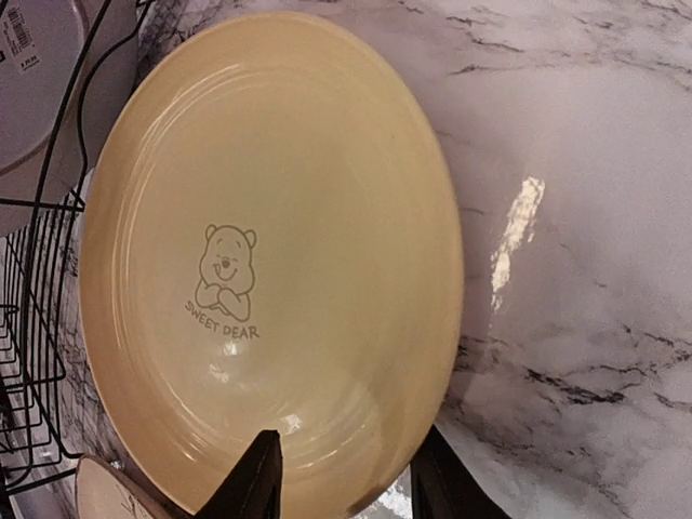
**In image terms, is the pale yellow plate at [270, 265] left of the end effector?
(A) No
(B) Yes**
B

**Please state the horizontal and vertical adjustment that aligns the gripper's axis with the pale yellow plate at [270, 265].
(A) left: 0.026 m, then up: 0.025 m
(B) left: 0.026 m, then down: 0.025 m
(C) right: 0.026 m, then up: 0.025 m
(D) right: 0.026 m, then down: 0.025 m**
A

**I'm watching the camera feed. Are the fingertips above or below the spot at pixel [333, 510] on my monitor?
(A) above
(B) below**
A

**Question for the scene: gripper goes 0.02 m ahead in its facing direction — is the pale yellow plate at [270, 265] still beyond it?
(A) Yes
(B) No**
A

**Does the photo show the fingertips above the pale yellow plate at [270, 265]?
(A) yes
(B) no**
B

